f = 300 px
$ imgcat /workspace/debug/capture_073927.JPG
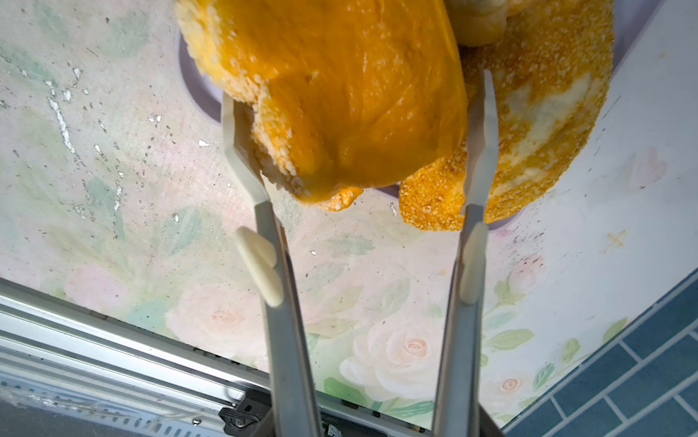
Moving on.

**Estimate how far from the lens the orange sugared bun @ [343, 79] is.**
approximately 11.5 cm

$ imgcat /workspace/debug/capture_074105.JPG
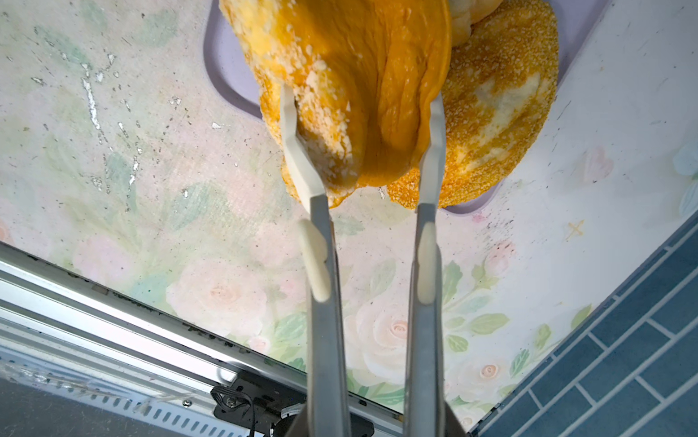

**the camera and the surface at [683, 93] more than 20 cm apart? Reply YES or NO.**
YES

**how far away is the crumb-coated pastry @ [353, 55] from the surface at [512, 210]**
approximately 25.5 cm

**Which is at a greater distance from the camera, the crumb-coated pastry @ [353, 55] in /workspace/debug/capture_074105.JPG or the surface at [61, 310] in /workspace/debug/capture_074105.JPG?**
the surface at [61, 310] in /workspace/debug/capture_074105.JPG

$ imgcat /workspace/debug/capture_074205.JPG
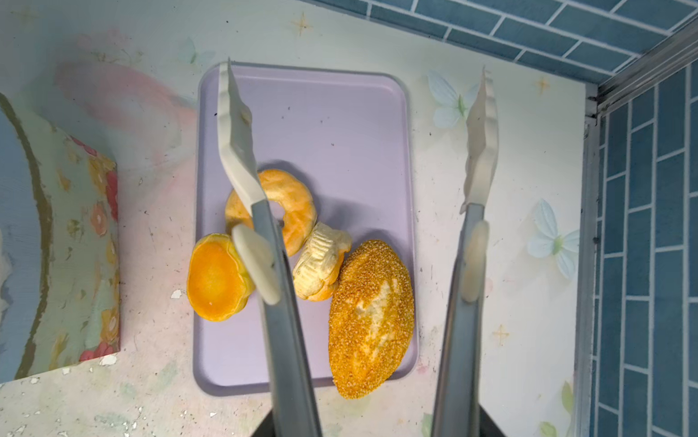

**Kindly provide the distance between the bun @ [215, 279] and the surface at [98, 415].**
approximately 19.9 cm

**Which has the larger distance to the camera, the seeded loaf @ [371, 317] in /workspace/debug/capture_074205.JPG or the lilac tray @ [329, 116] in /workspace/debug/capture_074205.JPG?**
the lilac tray

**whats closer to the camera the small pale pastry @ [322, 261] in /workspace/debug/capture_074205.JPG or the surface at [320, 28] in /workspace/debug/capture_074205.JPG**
the small pale pastry @ [322, 261] in /workspace/debug/capture_074205.JPG

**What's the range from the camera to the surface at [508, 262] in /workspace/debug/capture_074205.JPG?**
approximately 41.7 cm

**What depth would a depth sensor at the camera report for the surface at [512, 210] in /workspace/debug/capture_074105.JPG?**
approximately 31.0 cm

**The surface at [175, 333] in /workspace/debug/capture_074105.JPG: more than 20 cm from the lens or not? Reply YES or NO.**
YES

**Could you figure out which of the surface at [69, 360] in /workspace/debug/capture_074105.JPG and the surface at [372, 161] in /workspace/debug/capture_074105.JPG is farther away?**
the surface at [69, 360] in /workspace/debug/capture_074105.JPG

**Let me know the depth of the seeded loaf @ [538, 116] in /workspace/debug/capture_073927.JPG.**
approximately 16.8 cm

